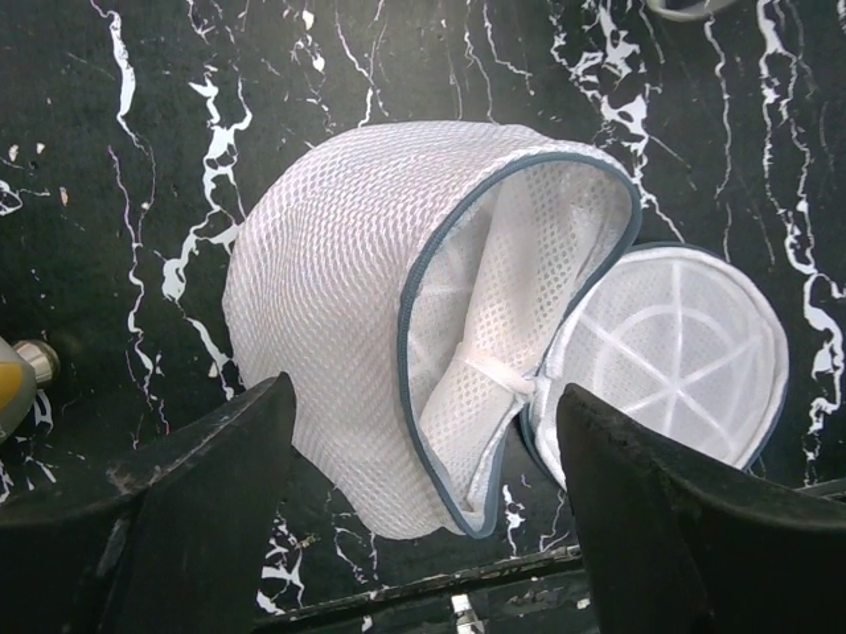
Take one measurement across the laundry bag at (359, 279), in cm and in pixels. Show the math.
Real span ~ 14.9 cm
Edges: (243, 223), (538, 366)
Span in pixels = sqrt((538 - 243)**2 + (366 - 223)**2) = 328 px
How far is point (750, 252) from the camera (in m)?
0.338
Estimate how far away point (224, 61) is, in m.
0.279
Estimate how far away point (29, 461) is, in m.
0.277
